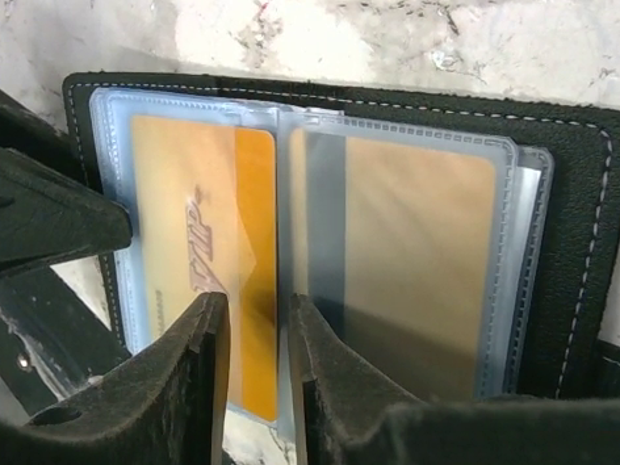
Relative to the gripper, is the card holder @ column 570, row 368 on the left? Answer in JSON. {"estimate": false}
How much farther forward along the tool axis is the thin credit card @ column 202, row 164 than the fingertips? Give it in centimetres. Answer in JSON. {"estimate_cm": 3.7}
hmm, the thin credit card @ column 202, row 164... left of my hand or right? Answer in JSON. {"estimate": "left"}
